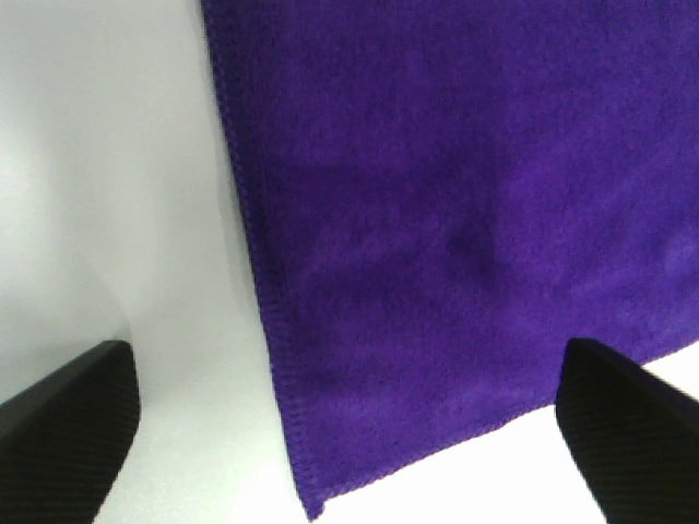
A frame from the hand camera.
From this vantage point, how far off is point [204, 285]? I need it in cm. 12.7 cm.
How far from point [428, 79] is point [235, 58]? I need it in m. 0.048 m.
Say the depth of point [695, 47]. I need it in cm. 16.7 cm.
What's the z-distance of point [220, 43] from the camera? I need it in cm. 11.5 cm.
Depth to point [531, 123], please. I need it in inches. 5.9 in.
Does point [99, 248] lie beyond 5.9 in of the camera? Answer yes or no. No.
